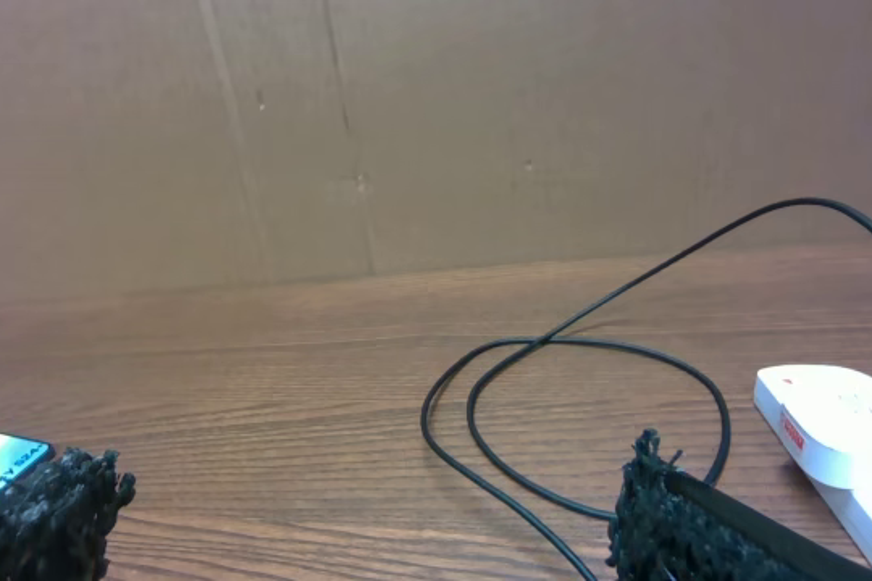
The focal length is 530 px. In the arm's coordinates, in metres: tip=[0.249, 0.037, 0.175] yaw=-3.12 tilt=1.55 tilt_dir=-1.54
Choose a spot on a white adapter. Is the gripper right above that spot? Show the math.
White adapter: at (822, 404)
Where the gripper would land: below the picture
Offset right in the picture: about 0.217 m
Offset up in the picture: about 0.154 m
Picture right, in the arm's axes = (cos(yaw), sin(yaw)) = (cos(-3.12), sin(-3.12)) = (-1.000, -0.022)
Picture up, in the arm's axes = (-sin(yaw), cos(yaw)) = (0.022, -1.000)
Move = offset right * picture right + offset up * picture up = 0.217 * (-1.000, -0.022) + 0.154 * (0.022, -1.000) = (-0.214, -0.159) m
New position = tip + move = (0.249, 0.037) + (-0.214, -0.159) = (0.035, -0.122) m
Distance to move = sqrt((-0.214)^2 + (-0.159)^2) = 0.267 m
Lined up (within 0.02 m)? 0.267 >= 0.02, so no
